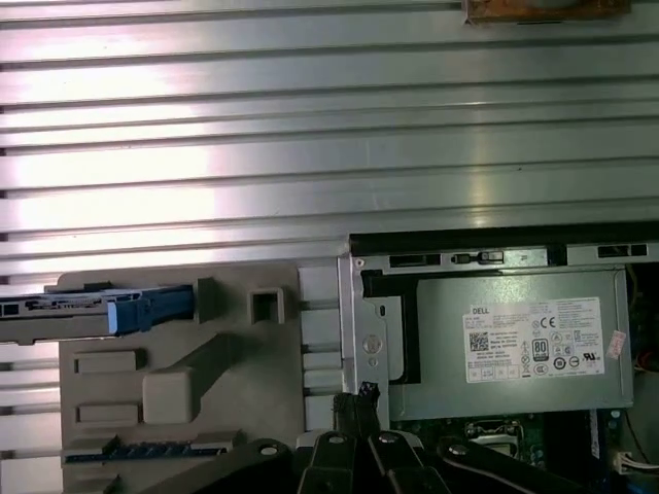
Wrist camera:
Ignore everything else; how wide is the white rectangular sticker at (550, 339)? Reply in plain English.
1.6 in, roughly.
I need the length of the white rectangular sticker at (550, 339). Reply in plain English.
Estimated 3.0 in.
